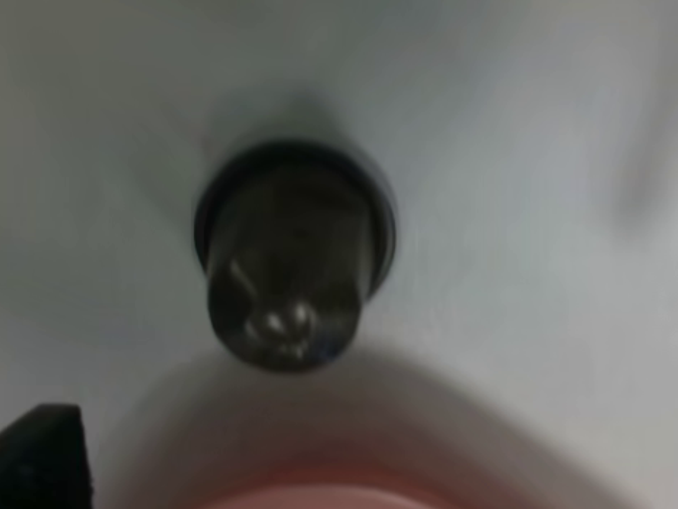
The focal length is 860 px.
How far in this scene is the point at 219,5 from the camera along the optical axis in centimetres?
13.8

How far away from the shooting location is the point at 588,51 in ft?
0.461

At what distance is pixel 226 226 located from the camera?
140 millimetres

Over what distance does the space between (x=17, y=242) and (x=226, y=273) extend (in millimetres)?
49

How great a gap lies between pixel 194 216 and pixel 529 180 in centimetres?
5.9

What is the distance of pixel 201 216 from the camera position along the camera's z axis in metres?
0.152

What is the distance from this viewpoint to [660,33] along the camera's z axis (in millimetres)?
139

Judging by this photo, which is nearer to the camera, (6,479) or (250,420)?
(6,479)

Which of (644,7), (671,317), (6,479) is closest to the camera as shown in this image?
(6,479)

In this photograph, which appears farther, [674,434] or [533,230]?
[674,434]

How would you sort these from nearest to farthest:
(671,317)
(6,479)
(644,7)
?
(6,479), (644,7), (671,317)

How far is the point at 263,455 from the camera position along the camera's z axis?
0.576 ft

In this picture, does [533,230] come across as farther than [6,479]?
Yes

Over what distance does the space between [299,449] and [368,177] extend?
60 millimetres

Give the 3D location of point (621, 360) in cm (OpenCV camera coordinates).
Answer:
(5.5, 2.0, 16.7)

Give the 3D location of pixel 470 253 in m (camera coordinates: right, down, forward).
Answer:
(0.024, 0.000, 0.156)

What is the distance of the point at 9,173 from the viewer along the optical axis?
150 mm

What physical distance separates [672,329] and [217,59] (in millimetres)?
98

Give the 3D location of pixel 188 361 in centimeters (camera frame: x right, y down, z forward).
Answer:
(-2.9, 2.0, 16.6)

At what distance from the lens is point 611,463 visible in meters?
0.177

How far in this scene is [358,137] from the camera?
14.7 centimetres

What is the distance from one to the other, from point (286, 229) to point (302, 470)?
64 millimetres

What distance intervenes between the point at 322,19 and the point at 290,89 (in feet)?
0.041
